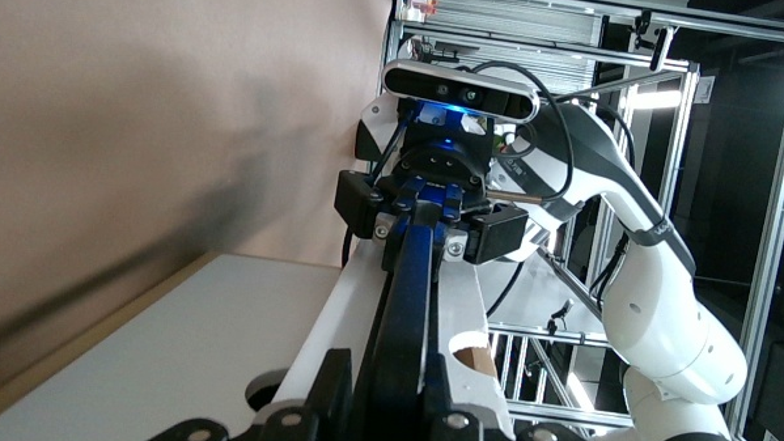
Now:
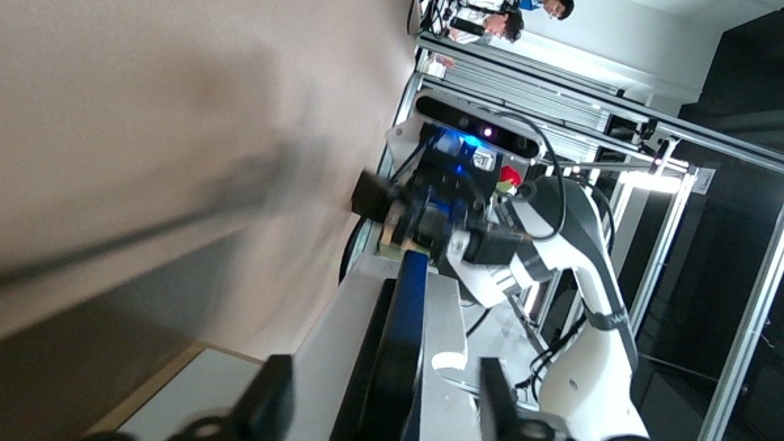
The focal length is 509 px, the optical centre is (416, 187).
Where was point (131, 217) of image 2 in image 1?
[94, 55]
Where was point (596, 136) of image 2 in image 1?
[591, 52]
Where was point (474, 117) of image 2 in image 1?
moved
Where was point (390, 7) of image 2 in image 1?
out of view
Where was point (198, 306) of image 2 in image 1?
[205, 208]
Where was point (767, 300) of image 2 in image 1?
out of view
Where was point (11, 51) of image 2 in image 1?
out of view
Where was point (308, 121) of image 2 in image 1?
[287, 23]
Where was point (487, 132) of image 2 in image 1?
moved
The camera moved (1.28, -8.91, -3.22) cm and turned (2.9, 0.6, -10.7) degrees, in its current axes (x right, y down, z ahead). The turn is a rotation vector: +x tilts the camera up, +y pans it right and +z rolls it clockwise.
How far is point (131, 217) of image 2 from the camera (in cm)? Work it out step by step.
Match in image 1: (94, 55)
Lens distortion: small
With the camera's turn undone = (94, 55) rotated by (-2.9, -0.6, 10.7) degrees = (119, 24)
Parallax in y = 24 − 217 = -193 px
Pixels from centre = 24 − 187 = -163 px
Depth = (focal length × move down − pixels from centre × move ahead) ÷ parallax = (509 × (-8.91) − (-163) × (-3.22)) ÷ (-193) = (-4535.19 − 524.86) ÷ (-193) = -5060.05 ÷ (-193) = 26.2 cm
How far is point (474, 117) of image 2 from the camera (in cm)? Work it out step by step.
Match in image 1: it moved, so can't triangulate
Depth ≈ 43.9 cm
